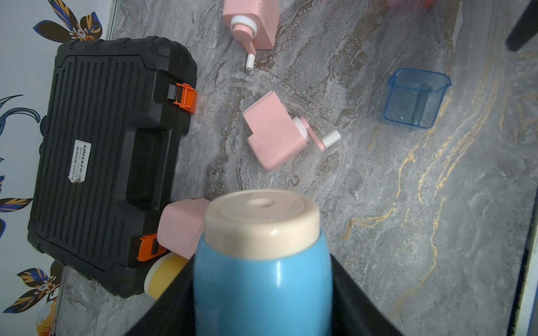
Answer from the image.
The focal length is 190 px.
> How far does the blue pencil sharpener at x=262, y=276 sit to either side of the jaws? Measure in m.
0.001 metres left
